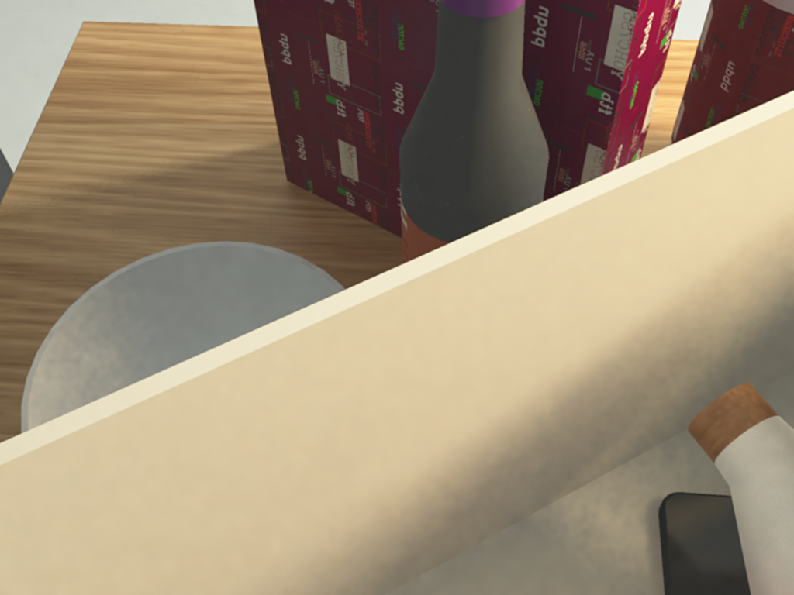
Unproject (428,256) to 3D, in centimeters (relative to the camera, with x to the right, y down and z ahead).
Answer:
(0.8, -1.0, 22.9)

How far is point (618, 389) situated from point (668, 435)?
0.09m

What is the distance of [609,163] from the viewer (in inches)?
15.50

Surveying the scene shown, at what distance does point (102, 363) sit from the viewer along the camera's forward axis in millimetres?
450

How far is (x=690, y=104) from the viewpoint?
0.47m

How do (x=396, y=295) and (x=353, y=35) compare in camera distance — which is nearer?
(x=396, y=295)

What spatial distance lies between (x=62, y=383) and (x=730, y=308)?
301mm

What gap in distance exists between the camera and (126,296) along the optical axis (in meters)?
0.46

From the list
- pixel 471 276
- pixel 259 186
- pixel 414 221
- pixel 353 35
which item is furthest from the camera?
pixel 259 186

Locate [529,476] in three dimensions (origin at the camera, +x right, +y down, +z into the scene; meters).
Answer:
(0.055, 0.075, 0.376)

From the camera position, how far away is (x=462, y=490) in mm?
350

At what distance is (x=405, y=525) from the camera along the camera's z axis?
347 millimetres

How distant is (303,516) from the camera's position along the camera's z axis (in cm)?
29.6

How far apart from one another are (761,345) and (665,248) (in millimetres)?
146

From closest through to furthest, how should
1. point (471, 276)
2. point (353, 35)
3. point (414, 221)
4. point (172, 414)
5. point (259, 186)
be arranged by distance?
point (172, 414)
point (471, 276)
point (414, 221)
point (353, 35)
point (259, 186)

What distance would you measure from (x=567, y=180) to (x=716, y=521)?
16.6cm

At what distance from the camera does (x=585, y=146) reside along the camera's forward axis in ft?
1.26

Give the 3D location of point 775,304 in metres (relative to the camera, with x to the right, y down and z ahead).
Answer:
(0.154, 0.003, 0.370)

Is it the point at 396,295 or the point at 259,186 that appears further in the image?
the point at 259,186

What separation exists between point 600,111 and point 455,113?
7.2 cm

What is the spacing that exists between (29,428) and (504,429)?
0.22 m

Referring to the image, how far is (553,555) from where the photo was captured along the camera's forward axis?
1.326 ft
